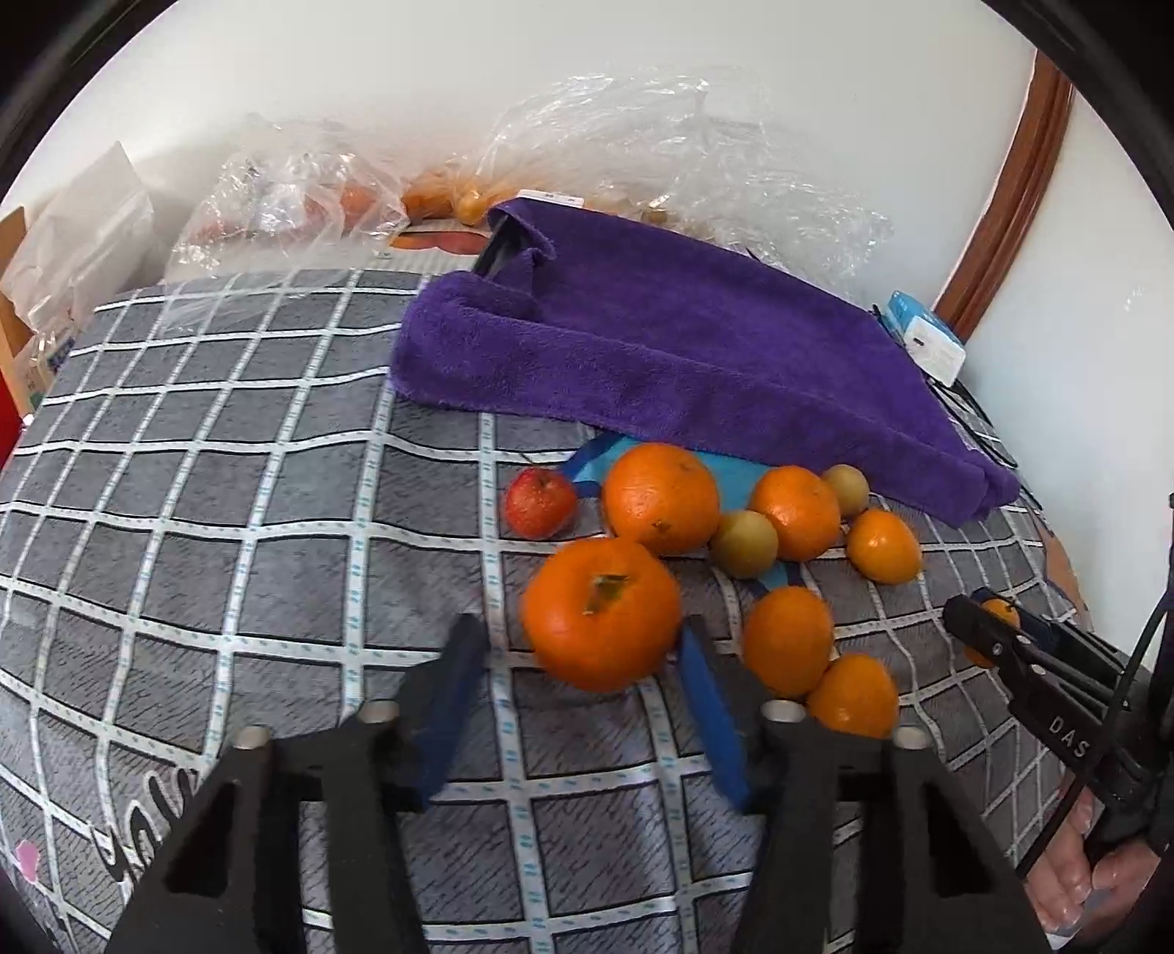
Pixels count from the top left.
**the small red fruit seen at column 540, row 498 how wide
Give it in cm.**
I'd put it at 2.3 centimeters.

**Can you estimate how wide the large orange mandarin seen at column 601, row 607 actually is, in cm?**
Just about 3.8 centimeters.

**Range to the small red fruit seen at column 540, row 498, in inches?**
Around 5.5 inches.

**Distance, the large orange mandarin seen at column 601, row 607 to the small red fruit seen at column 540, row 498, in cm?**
Estimated: 4.7 centimeters.

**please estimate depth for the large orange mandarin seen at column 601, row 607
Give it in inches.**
It's roughly 4.1 inches from the lens.

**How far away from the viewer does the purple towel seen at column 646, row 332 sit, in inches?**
9.5 inches from the camera.

